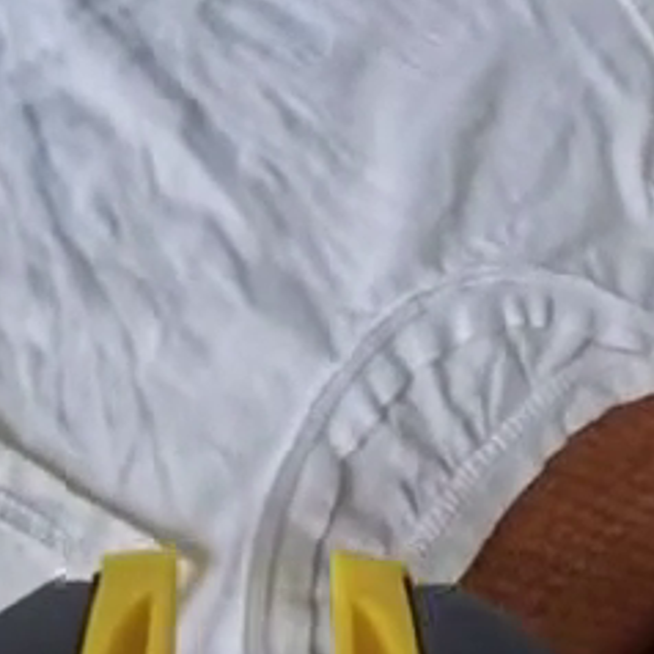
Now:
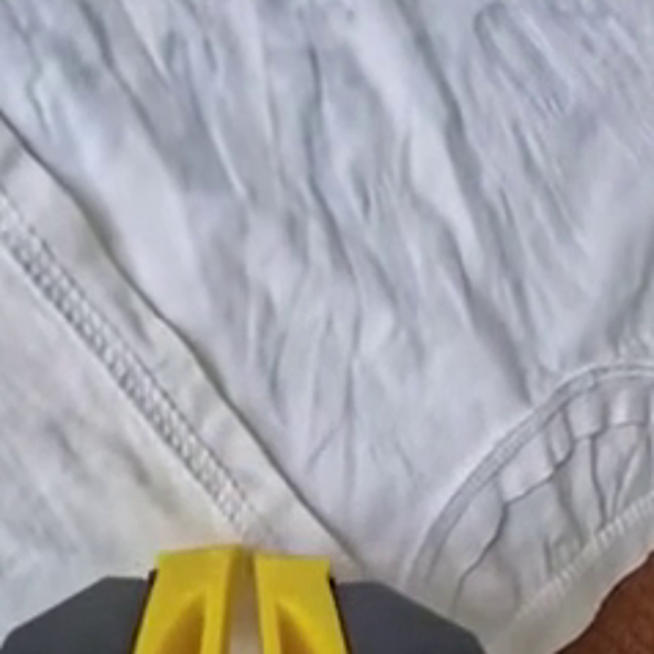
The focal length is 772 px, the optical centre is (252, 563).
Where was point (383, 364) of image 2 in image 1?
[167, 368]
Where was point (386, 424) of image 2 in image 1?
[189, 421]
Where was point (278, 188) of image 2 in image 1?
[18, 247]
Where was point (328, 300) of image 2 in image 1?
[90, 331]
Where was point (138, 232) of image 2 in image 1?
out of view
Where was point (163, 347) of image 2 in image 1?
out of view
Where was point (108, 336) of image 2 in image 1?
out of view
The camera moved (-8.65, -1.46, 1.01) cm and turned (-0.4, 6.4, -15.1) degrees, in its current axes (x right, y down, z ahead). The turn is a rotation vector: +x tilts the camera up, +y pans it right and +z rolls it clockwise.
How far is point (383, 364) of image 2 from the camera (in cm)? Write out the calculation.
Same point in image 1: (167, 368)
Lens distortion: small
With the camera's turn undone = (167, 368) rotated by (0.4, -6.4, 15.1) degrees = (135, 332)
Parallax in x = 135 − 383 = -248 px
Pixels from centre = 135 − 252 = -117 px
Depth = (focal length × move right − pixels from centre × move ahead) ÷ parallax = (772 × (-8.65) − (-117) × 1.01) ÷ (-248) = (-6677.8 − (-118.17)) ÷ (-248) = -6559.63 ÷ (-248) = 26.5 cm
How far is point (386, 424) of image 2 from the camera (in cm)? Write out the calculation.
Same point in image 1: (189, 421)
Lens distortion: small
With the camera's turn undone = (189, 421) rotated by (0.4, -6.4, 15.1) degrees = (143, 391)
Parallax in x = 143 − 386 = -243 px
Pixels from centre = 143 − 252 = -109 px
Depth = (focal length × move right − pixels from centre × move ahead) ÷ parallax = (772 × (-8.65) − (-109) × 1.01) ÷ (-243) = (-6677.8 − (-110.09)) ÷ (-243) = -6567.71 ÷ (-243) = 27.0 cm
